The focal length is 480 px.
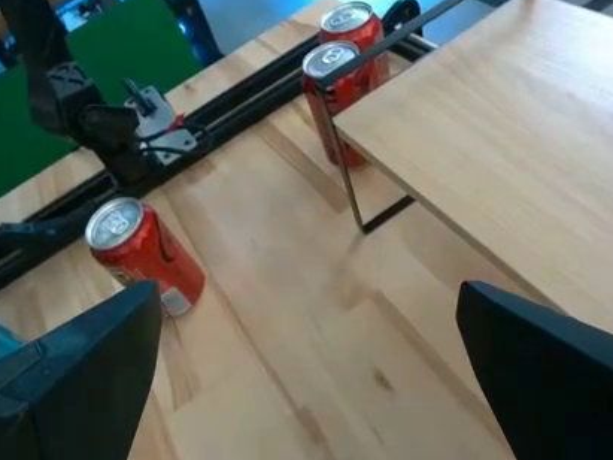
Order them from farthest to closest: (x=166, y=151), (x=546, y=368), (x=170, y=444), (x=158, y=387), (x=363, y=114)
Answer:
1. (x=166, y=151)
2. (x=158, y=387)
3. (x=170, y=444)
4. (x=363, y=114)
5. (x=546, y=368)

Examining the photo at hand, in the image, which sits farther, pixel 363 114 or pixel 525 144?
pixel 363 114

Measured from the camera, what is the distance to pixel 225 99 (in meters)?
0.65

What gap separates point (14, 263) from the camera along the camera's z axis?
58.0cm

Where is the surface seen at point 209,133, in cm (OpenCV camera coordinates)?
(-12.5, -12.4, 62.0)

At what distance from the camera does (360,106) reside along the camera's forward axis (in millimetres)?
367

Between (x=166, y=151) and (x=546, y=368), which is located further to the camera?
(x=166, y=151)

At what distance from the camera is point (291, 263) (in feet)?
1.58

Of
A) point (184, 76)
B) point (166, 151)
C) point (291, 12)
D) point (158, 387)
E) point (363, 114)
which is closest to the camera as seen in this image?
point (363, 114)

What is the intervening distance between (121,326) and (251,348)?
0.37 m

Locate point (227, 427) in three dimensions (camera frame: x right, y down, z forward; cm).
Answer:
(-6.6, 16.3, 40.0)

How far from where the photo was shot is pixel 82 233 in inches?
23.40

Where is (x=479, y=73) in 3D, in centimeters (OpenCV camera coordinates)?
(12.3, -11.1, 35.3)

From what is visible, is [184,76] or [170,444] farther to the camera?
[184,76]

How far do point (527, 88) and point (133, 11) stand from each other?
1375 mm

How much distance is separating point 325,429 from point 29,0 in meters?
0.47

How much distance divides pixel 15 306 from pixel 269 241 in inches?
12.49

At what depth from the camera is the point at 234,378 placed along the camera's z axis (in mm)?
424

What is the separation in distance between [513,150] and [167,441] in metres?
0.35

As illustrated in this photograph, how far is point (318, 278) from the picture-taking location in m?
0.46

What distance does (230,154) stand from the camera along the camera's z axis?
610mm

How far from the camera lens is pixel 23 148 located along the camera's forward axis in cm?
144.8

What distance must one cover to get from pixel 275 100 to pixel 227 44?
80.48 inches
